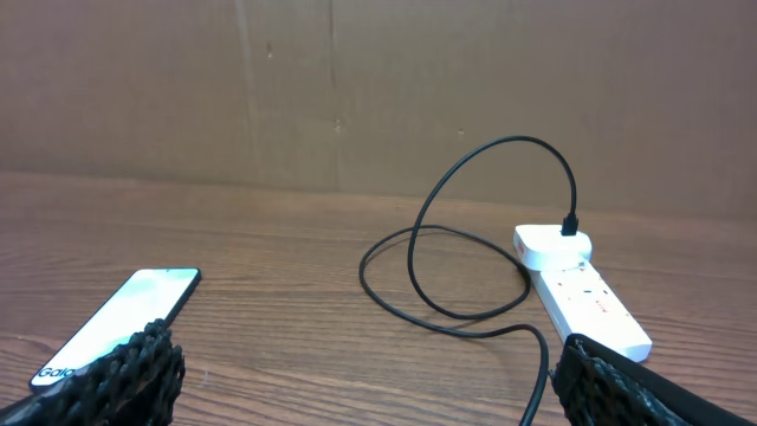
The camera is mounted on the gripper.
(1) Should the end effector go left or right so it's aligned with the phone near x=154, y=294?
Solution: left
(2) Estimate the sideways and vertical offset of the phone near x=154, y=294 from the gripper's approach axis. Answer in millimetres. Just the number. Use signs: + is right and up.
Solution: (-228, -168)
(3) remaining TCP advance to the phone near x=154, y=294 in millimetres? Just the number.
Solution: 247
